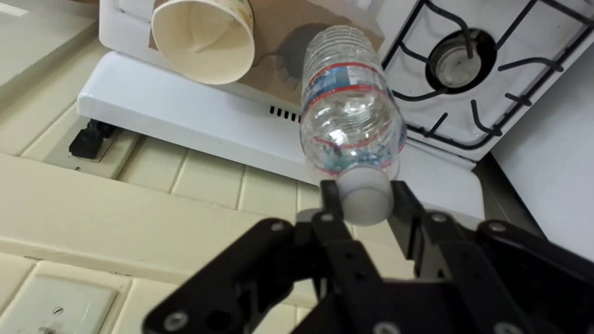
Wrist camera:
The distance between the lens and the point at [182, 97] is 17.4 inches.
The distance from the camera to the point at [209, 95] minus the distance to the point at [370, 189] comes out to 11.9 inches.
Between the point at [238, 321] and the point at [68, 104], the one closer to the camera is the point at [238, 321].
